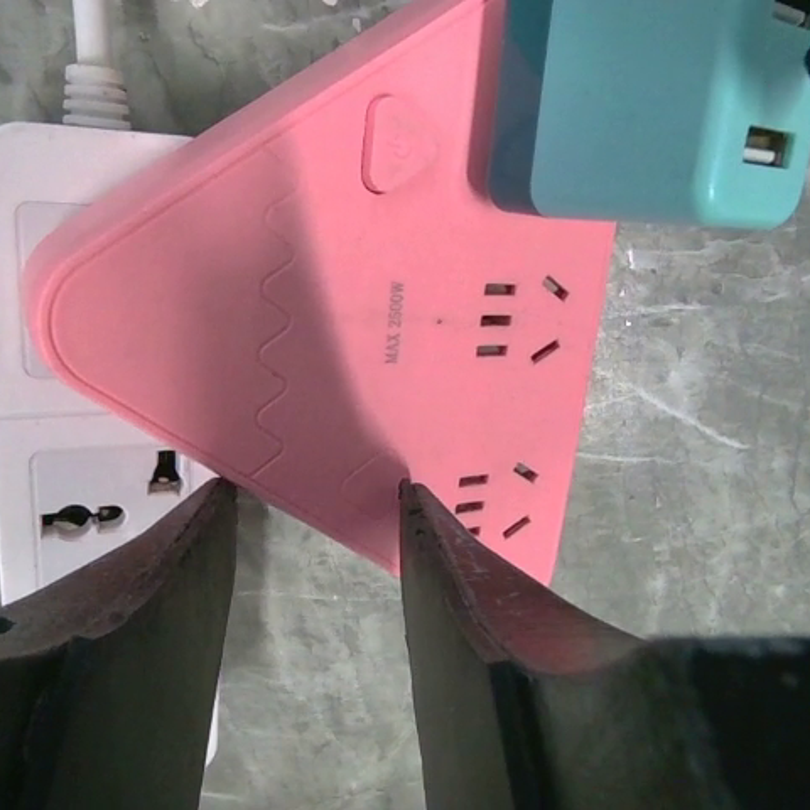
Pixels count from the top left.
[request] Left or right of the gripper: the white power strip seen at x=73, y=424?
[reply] left
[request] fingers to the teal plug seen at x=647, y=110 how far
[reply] 9.0 centimeters
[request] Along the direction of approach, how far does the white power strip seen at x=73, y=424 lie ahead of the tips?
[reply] 1.1 centimeters
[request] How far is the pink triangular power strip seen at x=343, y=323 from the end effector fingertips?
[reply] 3.7 centimeters
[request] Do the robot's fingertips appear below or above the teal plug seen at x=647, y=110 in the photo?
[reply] below
